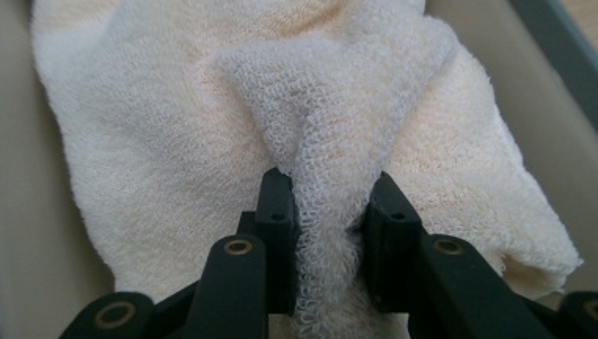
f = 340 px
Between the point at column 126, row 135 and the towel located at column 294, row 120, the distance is 2 inches.
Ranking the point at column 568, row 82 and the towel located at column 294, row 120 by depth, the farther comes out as the point at column 568, row 82.
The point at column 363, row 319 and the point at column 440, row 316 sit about 1 inch from each other.
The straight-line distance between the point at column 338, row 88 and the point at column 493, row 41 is 4 inches.
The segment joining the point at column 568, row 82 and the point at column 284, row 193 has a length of 4 inches.
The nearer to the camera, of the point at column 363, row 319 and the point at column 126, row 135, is the point at column 363, row 319.
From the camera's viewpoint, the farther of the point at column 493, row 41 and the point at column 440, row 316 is the point at column 493, row 41.
